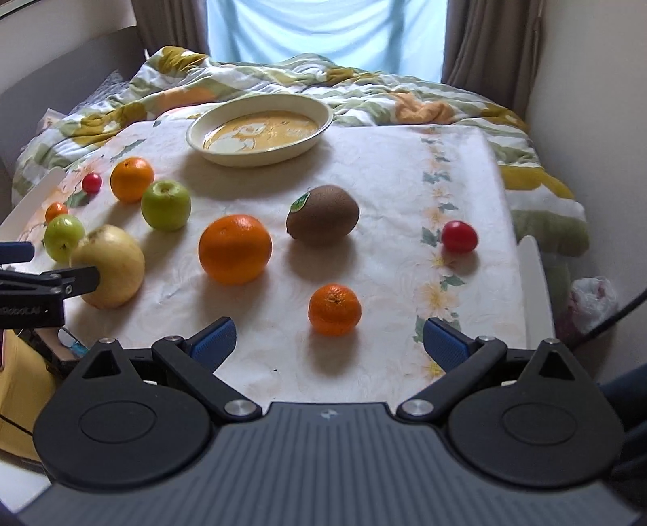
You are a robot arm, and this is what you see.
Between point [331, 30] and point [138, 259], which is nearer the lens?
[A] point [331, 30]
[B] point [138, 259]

B

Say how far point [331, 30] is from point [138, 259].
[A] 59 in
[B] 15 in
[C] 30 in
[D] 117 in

A

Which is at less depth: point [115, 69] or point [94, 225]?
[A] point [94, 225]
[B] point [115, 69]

A

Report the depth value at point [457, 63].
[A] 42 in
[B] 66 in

A

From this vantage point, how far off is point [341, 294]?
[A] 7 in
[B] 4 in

A

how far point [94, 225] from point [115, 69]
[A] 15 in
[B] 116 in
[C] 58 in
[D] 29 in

C

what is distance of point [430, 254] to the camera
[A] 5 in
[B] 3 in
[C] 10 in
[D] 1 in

C

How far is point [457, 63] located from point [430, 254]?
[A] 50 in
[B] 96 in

A

